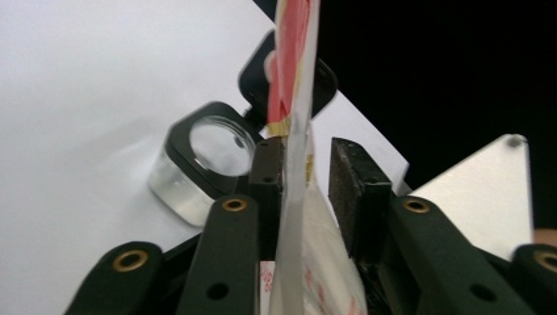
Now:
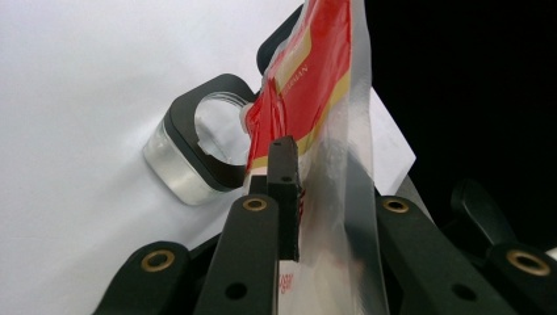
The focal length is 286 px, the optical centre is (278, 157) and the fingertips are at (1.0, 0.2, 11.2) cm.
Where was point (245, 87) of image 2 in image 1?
[232, 111]
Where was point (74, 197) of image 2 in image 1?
[90, 230]
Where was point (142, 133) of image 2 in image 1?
[146, 167]
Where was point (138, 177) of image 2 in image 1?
[147, 207]
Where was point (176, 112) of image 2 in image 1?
[173, 135]
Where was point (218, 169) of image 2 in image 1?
[218, 180]
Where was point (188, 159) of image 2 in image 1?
[189, 176]
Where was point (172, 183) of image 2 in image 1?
[178, 207]
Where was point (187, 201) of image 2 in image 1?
[193, 222]
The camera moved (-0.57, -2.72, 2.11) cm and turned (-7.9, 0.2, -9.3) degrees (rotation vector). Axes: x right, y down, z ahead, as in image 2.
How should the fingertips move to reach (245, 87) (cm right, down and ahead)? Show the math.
Match in image 1: (232, 111)
Lens distortion: small
Corrected for the turn = (232, 111) rotated by (7.9, -0.2, 9.3) degrees = (241, 62)
Disparity in y = 62 − 87 = -25 px
Pixels from centre = 62 − 157 = -95 px
Depth = (focal length × move down − pixels from centre × move ahead) / disparity = (286 × (-2.72) − (-95) × 2.11) / (-25) = (-777.92 − (-200.45)) / (-25) = -577.47 / (-25) = 23.1 cm
Right of the camera = (x − centre x) × depth / focal length = (245 − 278) × 23.1 / 286 = -2.7 cm
Down from the camera = (y − centre y) × depth / focal length = (87 − 157) × 23.1 / 286 = -5.7 cm
From the fingertips = (right, down, depth) − fingertips = (-2.7, -5.7, 23.1) − (1.0, 0.2, 11.2) = (-3.7, -5.9, 11.9) cm
Between the fingers? no
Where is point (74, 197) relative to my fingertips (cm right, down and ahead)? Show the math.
Match in image 1: (90, 230)
Lens distortion: small
Corrected for the turn = (90, 230) rotated by (7.9, -0.2, 9.3) degrees = (86, 159)
Disparity in y = 159 − 197 = -38 px
Pixels from centre = 159 − 157 = 2 px
Depth = (focal length × move down − pixels from centre × move ahead) / disparity = (286 × (-2.72) − 2 × 2.11) / (-38) = (-777.92 − 4.22) / (-38) = -782.14 / (-38) = 20.6 cm
Right of the camera ≈ -14.9 cm
Down from the camera ≈ 2.9 cm
From the fingertips = (right, down, depth) − fingertips = (-14.9, 2.9, 20.6) − (1.0, 0.2, 11.2) = (-15.9, 2.7, 9.4) cm
Between the fingers? no
